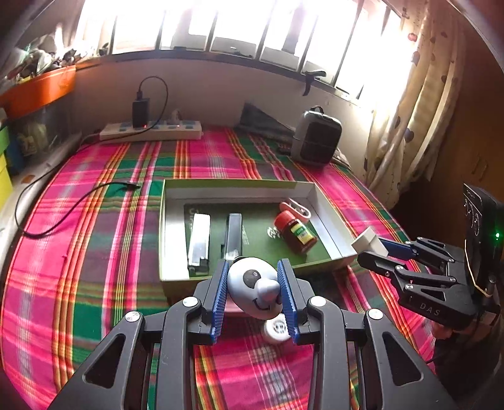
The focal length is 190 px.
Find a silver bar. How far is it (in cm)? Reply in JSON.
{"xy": [199, 241], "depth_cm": 21.0}
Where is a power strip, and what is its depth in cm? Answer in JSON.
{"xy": [152, 132], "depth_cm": 37.4}
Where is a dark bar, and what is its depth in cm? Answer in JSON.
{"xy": [234, 235], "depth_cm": 20.7}
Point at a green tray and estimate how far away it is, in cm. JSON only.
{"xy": [176, 280], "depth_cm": 14.5}
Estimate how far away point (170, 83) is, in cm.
39.4
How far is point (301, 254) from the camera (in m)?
0.244
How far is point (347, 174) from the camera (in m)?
0.508
